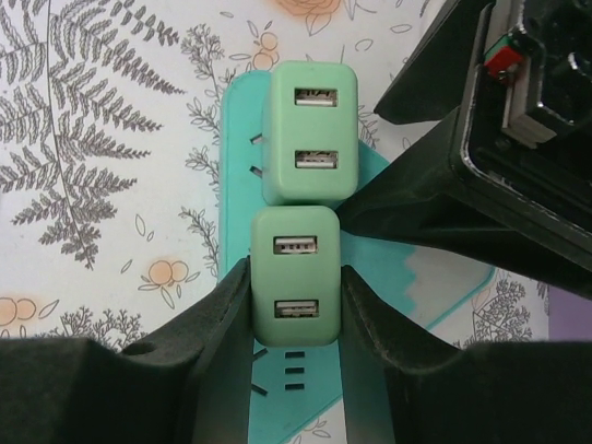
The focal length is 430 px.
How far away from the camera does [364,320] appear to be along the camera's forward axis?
0.094 m

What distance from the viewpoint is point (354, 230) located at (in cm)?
16.4

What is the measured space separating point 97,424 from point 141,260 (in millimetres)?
161

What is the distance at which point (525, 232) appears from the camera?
0.097 metres

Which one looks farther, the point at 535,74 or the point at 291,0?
the point at 291,0

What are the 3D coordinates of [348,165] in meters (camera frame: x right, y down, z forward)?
(0.016, -0.017, 0.126)

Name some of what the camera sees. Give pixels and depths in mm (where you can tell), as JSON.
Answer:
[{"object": "teal socket", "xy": [238, 219], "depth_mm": 179}, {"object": "green plug", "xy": [296, 306]}]

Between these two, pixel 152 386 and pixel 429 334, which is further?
pixel 429 334

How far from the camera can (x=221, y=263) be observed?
0.614ft

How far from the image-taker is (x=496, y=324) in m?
0.249

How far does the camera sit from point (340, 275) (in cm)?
12.7

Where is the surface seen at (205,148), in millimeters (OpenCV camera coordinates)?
(-40, -33, 191)

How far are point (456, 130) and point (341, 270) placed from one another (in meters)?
0.057

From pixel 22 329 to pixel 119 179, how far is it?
70 mm

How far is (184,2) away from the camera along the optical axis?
186mm

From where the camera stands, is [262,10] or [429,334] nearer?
[429,334]

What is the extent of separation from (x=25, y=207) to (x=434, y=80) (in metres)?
0.171

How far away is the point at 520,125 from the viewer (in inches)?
3.45
